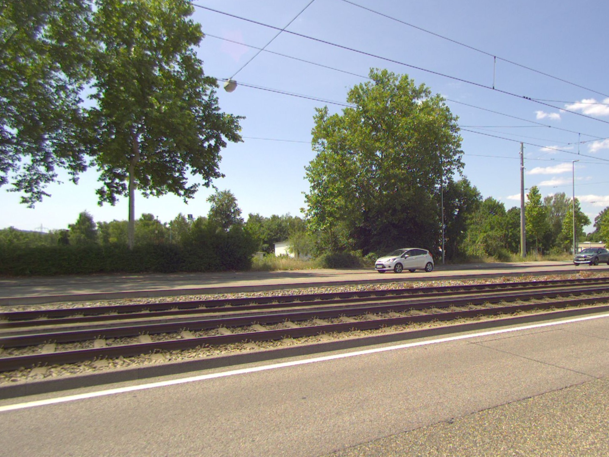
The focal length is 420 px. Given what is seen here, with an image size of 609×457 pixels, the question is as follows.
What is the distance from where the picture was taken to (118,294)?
11.3 metres

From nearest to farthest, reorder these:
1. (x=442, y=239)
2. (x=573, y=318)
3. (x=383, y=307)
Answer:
(x=573, y=318) < (x=383, y=307) < (x=442, y=239)

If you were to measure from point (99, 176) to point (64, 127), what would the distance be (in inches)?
125

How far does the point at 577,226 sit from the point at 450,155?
105 feet

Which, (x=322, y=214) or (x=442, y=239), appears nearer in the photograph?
(x=322, y=214)

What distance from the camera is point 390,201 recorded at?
32.4 metres

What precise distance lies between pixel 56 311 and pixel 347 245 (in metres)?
28.2

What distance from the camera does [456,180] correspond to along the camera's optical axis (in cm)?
3723

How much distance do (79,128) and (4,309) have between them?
626 inches

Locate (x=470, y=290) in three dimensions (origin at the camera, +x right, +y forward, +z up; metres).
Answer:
(5.11, 12.40, -1.82)

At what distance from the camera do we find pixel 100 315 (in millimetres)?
8548

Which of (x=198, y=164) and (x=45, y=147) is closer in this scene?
(x=45, y=147)

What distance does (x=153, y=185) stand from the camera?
25936 mm

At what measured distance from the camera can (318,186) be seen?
3009cm

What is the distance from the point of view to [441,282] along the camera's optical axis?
15.6 metres

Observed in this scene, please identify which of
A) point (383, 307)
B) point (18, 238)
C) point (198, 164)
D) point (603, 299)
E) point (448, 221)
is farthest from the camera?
point (448, 221)

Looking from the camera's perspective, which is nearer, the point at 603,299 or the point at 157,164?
the point at 603,299

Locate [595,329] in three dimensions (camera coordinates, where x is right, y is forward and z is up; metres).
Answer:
(4.98, 6.76, -1.66)

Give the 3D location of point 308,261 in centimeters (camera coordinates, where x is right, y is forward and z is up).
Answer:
(32, 2916, -221)

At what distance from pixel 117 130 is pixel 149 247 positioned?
6462 mm

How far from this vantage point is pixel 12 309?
363 inches

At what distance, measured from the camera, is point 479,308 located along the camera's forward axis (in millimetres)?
9081

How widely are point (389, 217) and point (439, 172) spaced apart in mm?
4997
